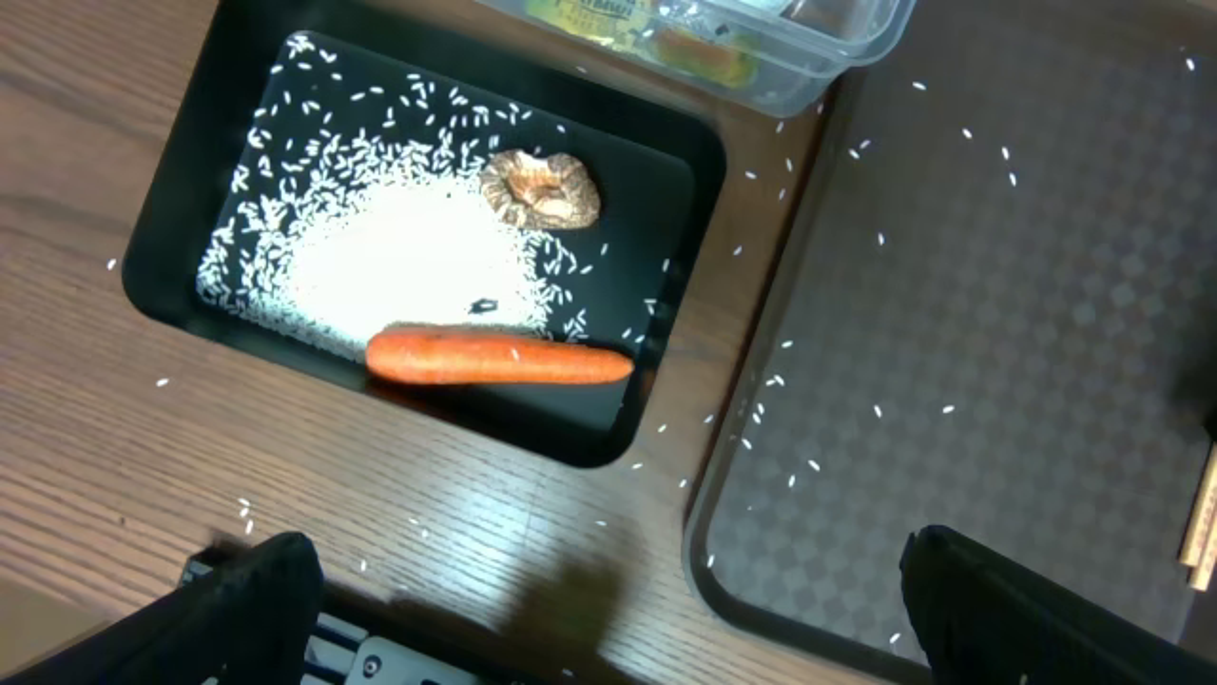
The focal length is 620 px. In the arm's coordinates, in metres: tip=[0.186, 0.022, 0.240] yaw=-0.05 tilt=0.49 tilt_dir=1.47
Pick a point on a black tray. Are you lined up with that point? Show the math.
Black tray: at (649, 149)
Where the gripper would land: (598, 421)
Gap right in the picture ≈ 0.027 m
Gap up in the picture ≈ 0.153 m
Picture right, in the arm's axes = (cos(yaw), sin(yaw)) = (cos(-0.05), sin(-0.05)) = (0.999, -0.050)
Picture up, in the arm's axes = (-sin(yaw), cos(yaw)) = (0.050, 0.999)
Move = gap right * picture right + gap up * picture up = 0.027 * (0.999, -0.050) + 0.153 * (0.050, 0.999) = (0.035, 0.151) m
Goal = tip + move = (0.186, 0.022) + (0.035, 0.151) = (0.221, 0.173) m
Distance to move = sqrt(0.035^2 + 0.151^2) = 0.155 m
Lined up (within 0.02 m)? 0.155 >= 0.02, so no
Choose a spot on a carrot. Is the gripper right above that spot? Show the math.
Carrot: at (428, 358)
Where the gripper would land: (598, 421)
Gap right in the picture ≈ -0.088 m
Gap up in the picture ≈ 0.034 m
Picture right, in the arm's axes = (cos(yaw), sin(yaw)) = (cos(-0.05), sin(-0.05)) = (0.999, -0.050)
Picture up, in the arm's axes = (-sin(yaw), cos(yaw)) = (0.050, 0.999)
Move = gap right * picture right + gap up * picture up = -0.088 * (0.999, -0.050) + 0.034 * (0.050, 0.999) = (-0.086, 0.038) m
Goal = tip + move = (0.186, 0.022) + (-0.086, 0.038) = (0.100, 0.060) m
Distance to move = sqrt((-0.086)^2 + 0.038^2) = 0.094 m
Lined up (within 0.02 m)? 0.094 >= 0.02, so no
